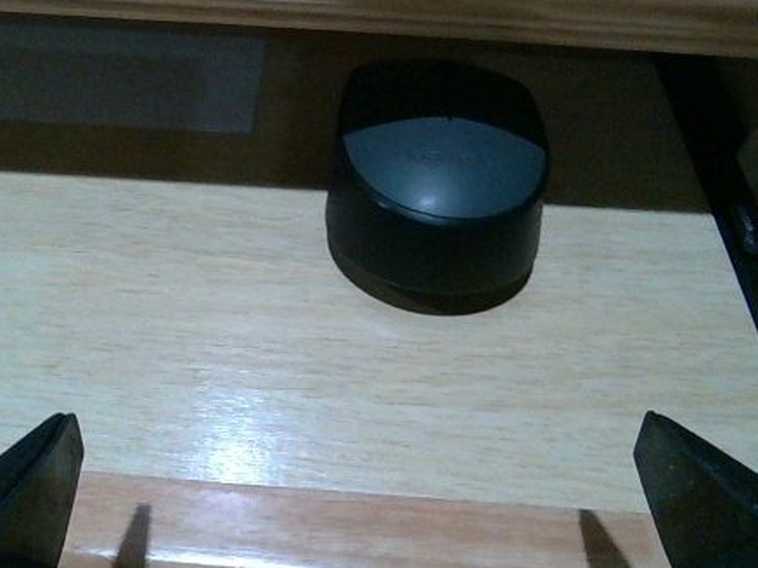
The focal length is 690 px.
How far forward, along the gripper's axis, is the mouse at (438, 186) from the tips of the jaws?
Approx. 0.087 m.
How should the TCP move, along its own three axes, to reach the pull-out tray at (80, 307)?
Left by 0.065 m; down by 0.031 m; forward by 0.083 m.
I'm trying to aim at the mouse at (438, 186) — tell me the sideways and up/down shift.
Right by 0.030 m; up by 0.003 m.
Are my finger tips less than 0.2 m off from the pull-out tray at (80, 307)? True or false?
True.
